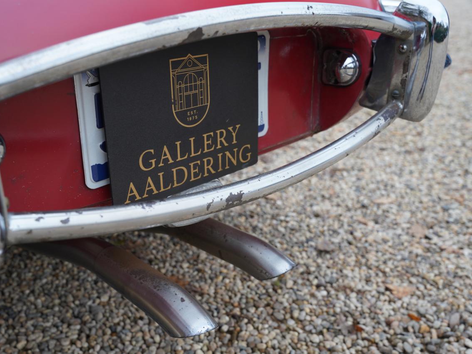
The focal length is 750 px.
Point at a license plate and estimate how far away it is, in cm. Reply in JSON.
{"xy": [98, 123], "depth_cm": 100.3}
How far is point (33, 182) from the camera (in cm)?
98.8
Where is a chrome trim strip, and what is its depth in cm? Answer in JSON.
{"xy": [193, 202], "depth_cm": 98.1}
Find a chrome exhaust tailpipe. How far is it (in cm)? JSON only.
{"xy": [134, 284], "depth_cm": 108.1}
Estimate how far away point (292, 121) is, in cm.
129.7
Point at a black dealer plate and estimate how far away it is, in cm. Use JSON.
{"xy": [181, 117], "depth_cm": 106.6}
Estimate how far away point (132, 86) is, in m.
1.000
